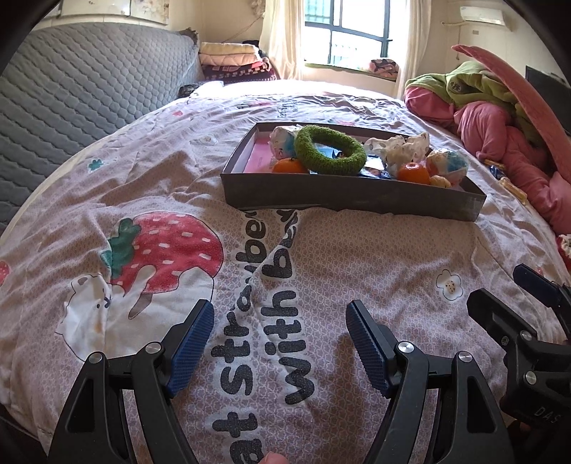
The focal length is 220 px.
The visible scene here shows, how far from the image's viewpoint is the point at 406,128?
497 millimetres

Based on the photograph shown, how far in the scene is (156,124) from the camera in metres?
0.453

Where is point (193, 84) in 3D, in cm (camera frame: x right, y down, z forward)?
(-54.9, -99.5, 101.7)

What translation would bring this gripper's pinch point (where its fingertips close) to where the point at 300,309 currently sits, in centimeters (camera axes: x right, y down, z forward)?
(1.2, 0.5, 0.2)

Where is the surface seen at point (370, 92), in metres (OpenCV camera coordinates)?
(0.620, -1.072, 1.183)

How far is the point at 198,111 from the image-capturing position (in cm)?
50.8

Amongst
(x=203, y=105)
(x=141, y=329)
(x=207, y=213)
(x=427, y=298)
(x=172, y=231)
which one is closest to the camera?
(x=141, y=329)

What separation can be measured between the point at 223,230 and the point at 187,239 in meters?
0.029

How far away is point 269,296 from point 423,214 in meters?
0.179

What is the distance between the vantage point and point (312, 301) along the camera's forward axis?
13.6cm

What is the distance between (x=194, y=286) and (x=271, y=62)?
8.816 feet

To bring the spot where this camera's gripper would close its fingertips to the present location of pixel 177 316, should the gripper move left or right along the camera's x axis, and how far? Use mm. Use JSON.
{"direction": "left", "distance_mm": 62}

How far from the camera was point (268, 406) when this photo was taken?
0.088 m

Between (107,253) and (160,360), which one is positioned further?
(107,253)

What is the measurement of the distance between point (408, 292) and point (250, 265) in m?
0.117

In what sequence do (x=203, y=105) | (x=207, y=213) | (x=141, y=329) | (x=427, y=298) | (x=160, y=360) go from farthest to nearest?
(x=203, y=105)
(x=207, y=213)
(x=427, y=298)
(x=141, y=329)
(x=160, y=360)

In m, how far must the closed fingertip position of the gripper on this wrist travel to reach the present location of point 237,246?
0.056

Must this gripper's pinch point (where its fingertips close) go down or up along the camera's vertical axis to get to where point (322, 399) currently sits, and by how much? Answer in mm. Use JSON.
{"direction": "down", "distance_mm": 43}

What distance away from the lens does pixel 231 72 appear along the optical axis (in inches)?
54.77

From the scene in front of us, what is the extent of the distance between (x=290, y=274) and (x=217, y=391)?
0.290ft

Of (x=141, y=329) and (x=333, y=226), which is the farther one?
(x=333, y=226)

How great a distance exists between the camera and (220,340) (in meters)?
0.108

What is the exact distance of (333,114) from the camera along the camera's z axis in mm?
512

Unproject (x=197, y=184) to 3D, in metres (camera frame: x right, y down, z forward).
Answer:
(-0.100, -0.071, 0.240)

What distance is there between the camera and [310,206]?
0.196 meters

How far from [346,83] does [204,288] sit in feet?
10.043

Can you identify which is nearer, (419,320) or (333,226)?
(419,320)
